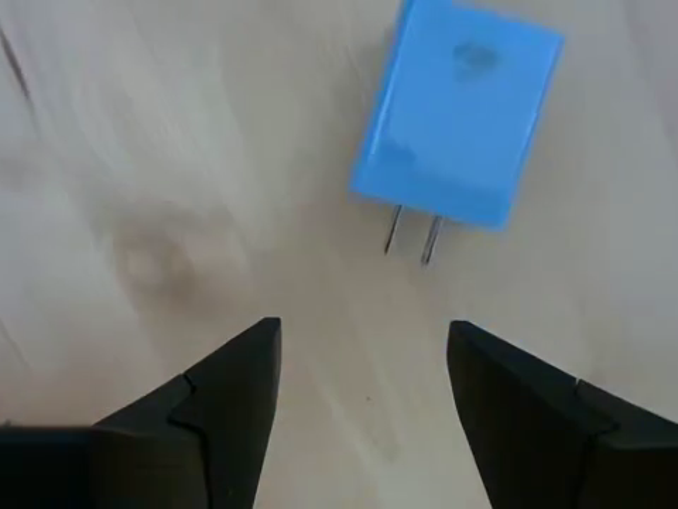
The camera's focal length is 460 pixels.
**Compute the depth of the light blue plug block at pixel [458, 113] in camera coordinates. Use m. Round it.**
roughly 0.12 m

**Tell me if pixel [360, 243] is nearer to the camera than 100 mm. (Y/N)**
N

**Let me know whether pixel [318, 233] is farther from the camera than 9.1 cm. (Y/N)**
Y

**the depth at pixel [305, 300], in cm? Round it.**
roughly 16 cm

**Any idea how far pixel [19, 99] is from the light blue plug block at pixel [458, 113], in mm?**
roughly 141 mm

